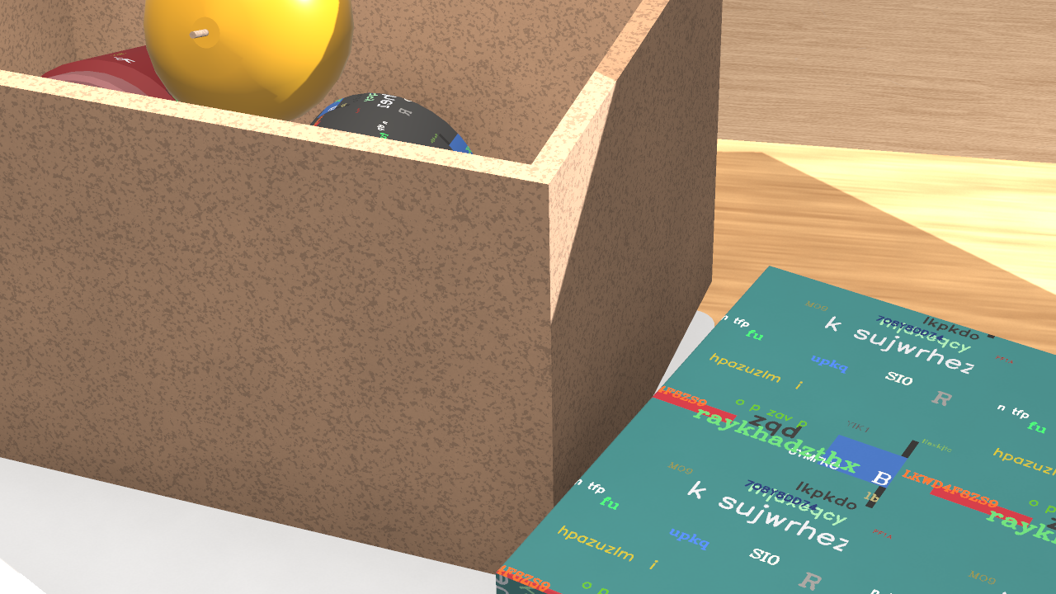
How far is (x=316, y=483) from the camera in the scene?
2.596ft

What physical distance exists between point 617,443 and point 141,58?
0.245 metres

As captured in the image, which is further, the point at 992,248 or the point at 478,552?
the point at 992,248

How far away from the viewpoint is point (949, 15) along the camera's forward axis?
2515 mm

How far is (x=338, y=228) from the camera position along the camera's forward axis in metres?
0.720

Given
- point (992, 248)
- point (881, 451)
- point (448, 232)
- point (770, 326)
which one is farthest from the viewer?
point (992, 248)

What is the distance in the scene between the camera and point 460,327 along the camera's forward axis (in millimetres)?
725

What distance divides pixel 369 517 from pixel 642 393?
0.124 metres

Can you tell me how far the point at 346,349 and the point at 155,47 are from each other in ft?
0.470

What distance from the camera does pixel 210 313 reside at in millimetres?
762

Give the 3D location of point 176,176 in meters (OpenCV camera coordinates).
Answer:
(-0.117, -0.040, 0.732)

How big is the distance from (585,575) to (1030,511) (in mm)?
151

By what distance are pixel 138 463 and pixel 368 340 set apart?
12.7 centimetres

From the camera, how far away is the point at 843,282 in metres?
0.929

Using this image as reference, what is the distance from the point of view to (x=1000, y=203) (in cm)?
97.6

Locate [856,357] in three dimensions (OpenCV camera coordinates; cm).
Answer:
(11.9, 2.2, 79.9)

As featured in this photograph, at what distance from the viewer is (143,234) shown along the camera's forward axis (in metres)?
0.752

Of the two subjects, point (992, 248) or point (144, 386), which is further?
point (992, 248)

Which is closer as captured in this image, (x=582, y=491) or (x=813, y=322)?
(x=582, y=491)

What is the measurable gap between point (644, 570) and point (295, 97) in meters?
0.224

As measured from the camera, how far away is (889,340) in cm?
80.7

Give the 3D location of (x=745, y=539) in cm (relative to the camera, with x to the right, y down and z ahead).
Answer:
(7.1, 8.0, 71.9)

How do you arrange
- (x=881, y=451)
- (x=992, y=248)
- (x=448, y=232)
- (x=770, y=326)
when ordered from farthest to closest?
1. (x=992, y=248)
2. (x=770, y=326)
3. (x=881, y=451)
4. (x=448, y=232)
